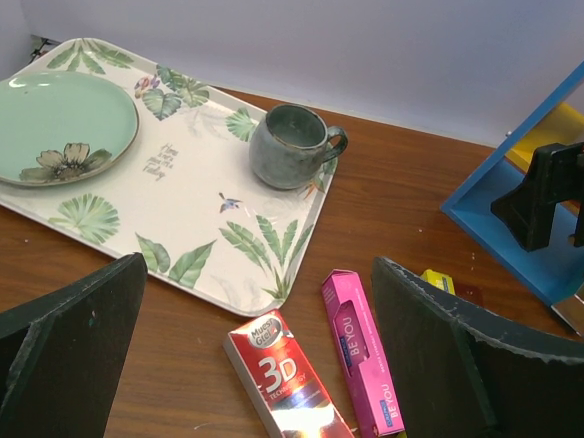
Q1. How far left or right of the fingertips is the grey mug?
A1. 3 centimetres to the right

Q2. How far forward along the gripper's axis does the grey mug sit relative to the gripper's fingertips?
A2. 26 centimetres

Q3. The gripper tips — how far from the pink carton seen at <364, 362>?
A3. 28 centimetres

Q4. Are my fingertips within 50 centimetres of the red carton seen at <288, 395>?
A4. Yes

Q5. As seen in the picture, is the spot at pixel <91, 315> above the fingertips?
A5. No

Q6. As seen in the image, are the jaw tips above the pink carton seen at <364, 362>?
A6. Yes

